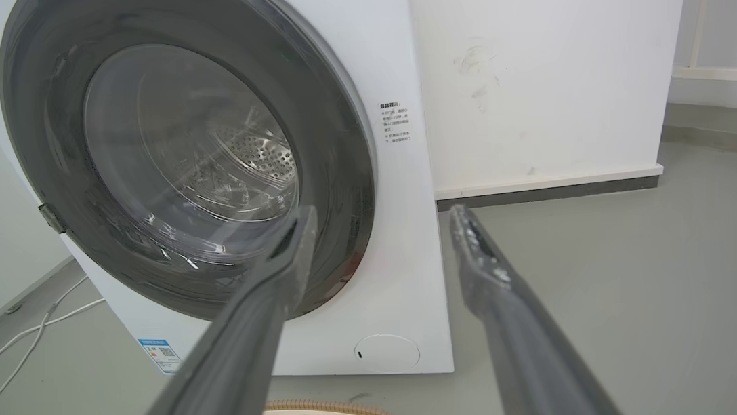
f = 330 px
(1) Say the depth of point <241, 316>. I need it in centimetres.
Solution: About 7.3 cm
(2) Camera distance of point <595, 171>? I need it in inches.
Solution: About 39.6 in
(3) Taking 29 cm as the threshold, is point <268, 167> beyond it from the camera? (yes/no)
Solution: Yes
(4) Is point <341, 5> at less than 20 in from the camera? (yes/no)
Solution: Yes
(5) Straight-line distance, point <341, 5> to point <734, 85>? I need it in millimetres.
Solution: About 1677 mm
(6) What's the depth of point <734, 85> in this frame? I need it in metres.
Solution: About 1.151 m
